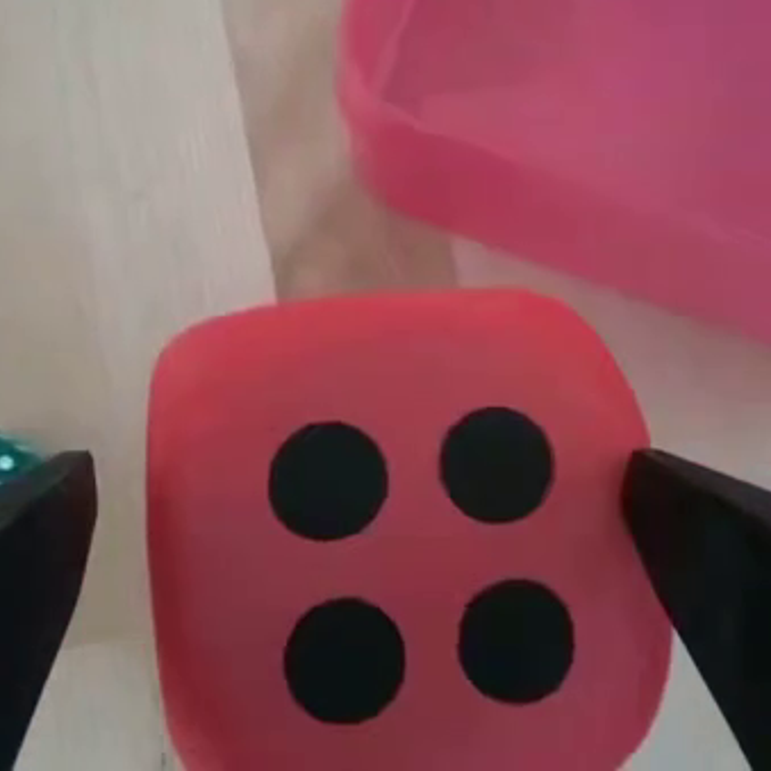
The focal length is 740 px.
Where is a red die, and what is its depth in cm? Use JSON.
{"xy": [412, 624], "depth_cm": 10.5}
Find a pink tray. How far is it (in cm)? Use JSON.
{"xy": [722, 126], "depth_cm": 19.5}
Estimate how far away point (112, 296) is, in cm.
18.7
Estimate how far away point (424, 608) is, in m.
0.105
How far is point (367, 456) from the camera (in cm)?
10.6
